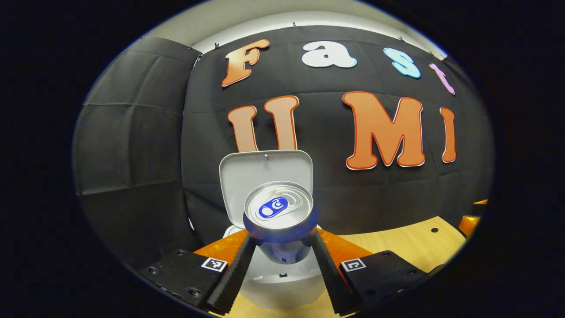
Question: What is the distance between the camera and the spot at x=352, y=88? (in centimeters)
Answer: The camera is 46.2 cm from the spot at x=352, y=88.

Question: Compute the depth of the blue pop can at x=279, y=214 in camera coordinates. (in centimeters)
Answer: That's 10.1 cm.

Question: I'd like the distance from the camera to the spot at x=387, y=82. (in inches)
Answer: It's 15.7 in away.

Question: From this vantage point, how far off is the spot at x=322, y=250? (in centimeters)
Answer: Roughly 8.7 cm.

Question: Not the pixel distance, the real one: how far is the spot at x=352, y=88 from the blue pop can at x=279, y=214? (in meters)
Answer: It comes to 0.595 m.

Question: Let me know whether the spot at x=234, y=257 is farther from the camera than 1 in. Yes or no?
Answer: Yes

